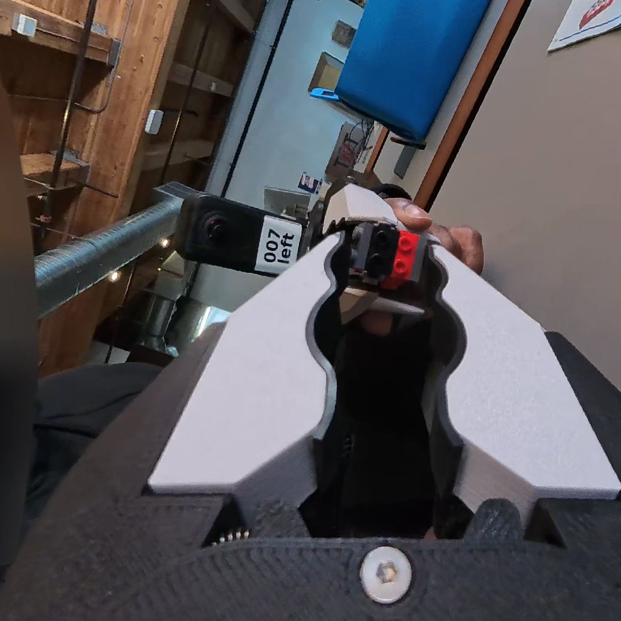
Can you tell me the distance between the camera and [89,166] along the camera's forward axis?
4688 mm

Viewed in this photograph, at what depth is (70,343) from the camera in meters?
5.617

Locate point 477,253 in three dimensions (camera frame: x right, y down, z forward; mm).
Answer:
(109, -38, 260)

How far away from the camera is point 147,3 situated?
13.457 feet

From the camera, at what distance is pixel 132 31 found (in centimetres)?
420.9

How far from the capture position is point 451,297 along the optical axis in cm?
9.9

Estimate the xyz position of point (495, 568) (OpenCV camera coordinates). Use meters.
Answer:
(0.023, 0.031, 0.051)

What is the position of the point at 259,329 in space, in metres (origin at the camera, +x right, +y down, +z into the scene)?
(-0.010, 0.003, 0.096)

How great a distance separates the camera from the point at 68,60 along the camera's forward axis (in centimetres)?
411.3

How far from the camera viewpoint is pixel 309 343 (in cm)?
9.2

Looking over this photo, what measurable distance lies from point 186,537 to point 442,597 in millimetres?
34

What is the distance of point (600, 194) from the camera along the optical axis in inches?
7.72

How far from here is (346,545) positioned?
0.182 feet
